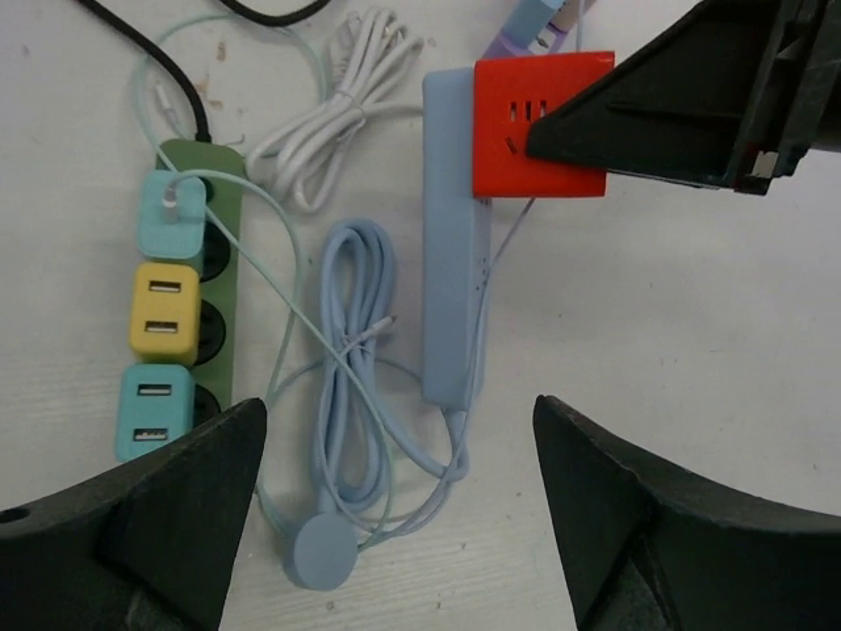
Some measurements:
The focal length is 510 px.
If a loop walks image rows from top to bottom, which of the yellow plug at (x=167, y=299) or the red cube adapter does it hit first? the red cube adapter
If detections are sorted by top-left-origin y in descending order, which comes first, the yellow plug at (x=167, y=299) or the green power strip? the yellow plug
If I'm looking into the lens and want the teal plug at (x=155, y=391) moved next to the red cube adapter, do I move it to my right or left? left
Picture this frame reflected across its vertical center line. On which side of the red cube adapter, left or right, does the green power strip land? right
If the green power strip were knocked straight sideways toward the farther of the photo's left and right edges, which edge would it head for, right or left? right
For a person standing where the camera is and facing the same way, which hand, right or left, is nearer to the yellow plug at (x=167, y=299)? left
